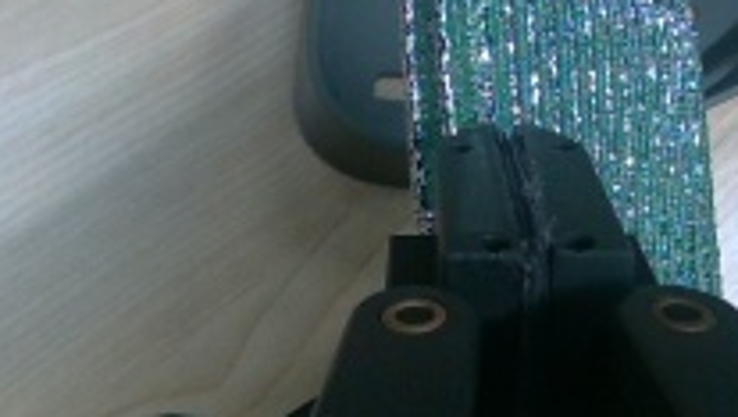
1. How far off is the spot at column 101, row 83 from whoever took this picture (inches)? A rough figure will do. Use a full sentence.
The spot at column 101, row 83 has a depth from the camera of 9 in.
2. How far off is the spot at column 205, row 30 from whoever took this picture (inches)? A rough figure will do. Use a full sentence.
The spot at column 205, row 30 has a depth from the camera of 9 in.
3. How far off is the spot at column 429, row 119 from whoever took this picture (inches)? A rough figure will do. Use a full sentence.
The spot at column 429, row 119 has a depth from the camera of 5 in.
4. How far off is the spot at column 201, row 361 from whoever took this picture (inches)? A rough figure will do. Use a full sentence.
The spot at column 201, row 361 has a depth from the camera of 8 in.
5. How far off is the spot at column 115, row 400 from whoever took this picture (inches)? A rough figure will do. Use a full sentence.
The spot at column 115, row 400 has a depth from the camera of 8 in.
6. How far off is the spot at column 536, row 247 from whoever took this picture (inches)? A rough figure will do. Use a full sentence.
The spot at column 536, row 247 has a depth from the camera of 3 in.
